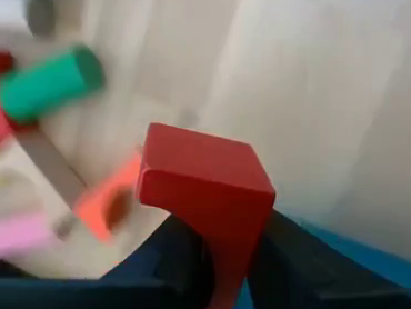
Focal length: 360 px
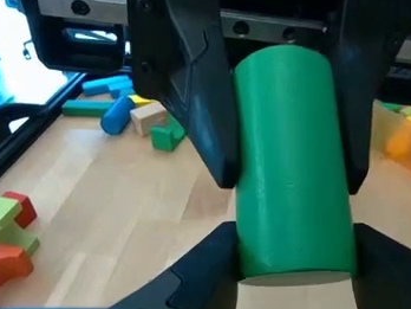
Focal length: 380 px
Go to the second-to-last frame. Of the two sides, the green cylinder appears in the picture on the left.
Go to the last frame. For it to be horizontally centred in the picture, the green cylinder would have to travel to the left.
